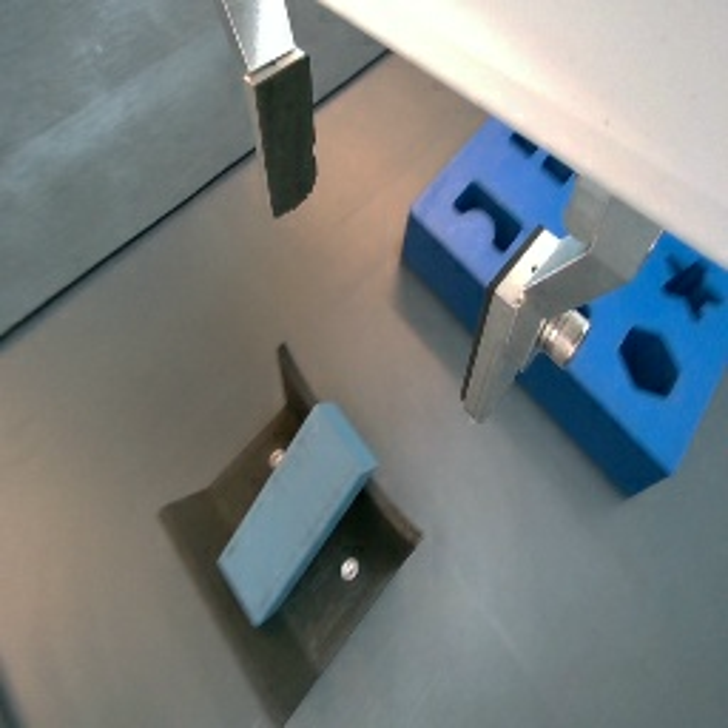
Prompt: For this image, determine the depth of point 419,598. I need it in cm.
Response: approx. 30.0 centimeters

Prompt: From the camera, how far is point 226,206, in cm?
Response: approx. 40.1 centimeters

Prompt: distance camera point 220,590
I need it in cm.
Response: approx. 26.5 centimeters

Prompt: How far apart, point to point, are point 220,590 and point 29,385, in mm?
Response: approx. 201 millimeters

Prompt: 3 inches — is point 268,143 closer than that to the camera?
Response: no

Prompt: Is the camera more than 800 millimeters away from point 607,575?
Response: no

